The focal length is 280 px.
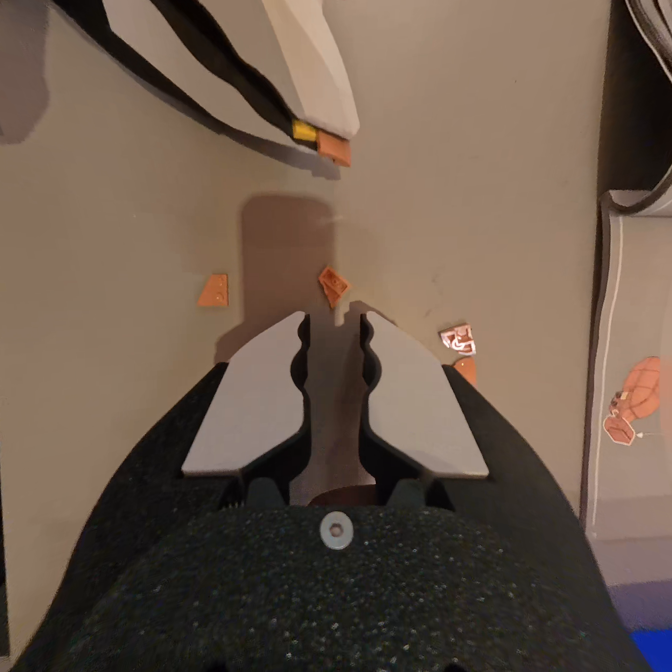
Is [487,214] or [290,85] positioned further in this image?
[487,214]

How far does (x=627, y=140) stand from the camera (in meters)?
0.150

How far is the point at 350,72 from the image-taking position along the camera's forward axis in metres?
0.142

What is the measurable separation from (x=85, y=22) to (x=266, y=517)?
0.182 m

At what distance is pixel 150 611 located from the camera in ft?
0.133

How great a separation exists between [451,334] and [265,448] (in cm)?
12.0

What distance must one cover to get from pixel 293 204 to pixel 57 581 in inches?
9.48

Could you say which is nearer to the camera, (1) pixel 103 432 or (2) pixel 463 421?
(2) pixel 463 421

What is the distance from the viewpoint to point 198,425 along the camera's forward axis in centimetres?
7.2

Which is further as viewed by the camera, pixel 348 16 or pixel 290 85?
pixel 348 16

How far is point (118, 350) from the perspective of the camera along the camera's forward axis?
147 mm

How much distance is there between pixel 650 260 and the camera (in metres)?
0.150

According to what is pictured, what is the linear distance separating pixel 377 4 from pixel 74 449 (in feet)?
0.905

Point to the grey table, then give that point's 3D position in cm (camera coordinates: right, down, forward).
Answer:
[473,182], at (7.2, -8.1, 14.9)

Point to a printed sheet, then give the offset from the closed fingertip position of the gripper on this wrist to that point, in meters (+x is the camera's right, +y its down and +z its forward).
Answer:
[632, 400], offset (0.168, 0.046, 0.015)

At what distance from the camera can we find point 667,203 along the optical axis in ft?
0.418

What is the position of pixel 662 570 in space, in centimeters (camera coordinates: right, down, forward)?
(19.9, 14.3, 17.2)

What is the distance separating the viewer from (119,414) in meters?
0.150

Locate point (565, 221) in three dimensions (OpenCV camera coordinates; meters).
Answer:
(0.124, -0.062, 0.153)
